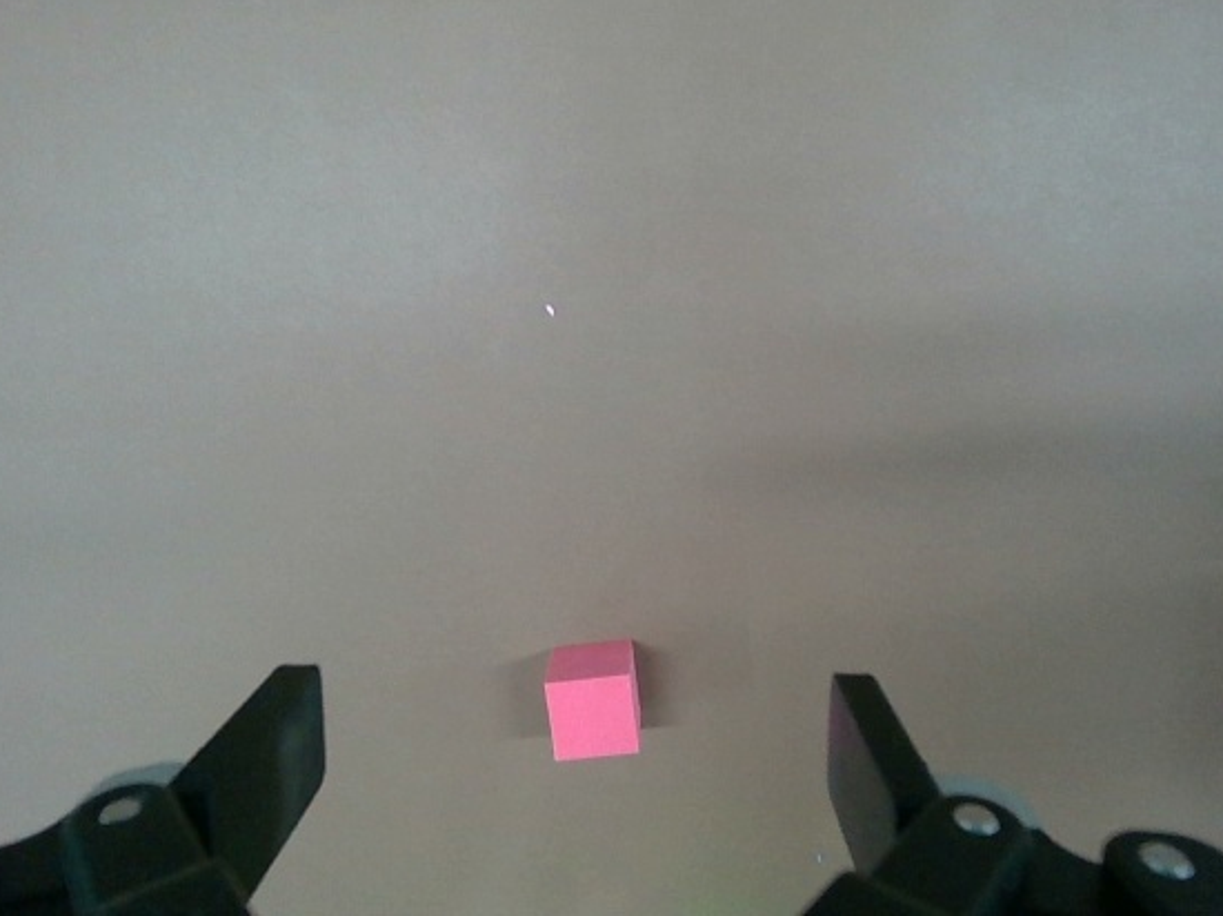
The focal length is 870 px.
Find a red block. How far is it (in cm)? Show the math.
Location: (592, 701)
Edge pixels: (588, 642), (596, 760)
Size in the image = √((596 - 588)² + (760 - 642)²) = 118 px
Real size ≈ 8.2 cm
Depth = focal length × real size / size in the image = 870 × 8.2 / 118 = 60.5 cm
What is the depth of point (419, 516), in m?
0.641
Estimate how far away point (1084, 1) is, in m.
0.584
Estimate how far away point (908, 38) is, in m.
0.588
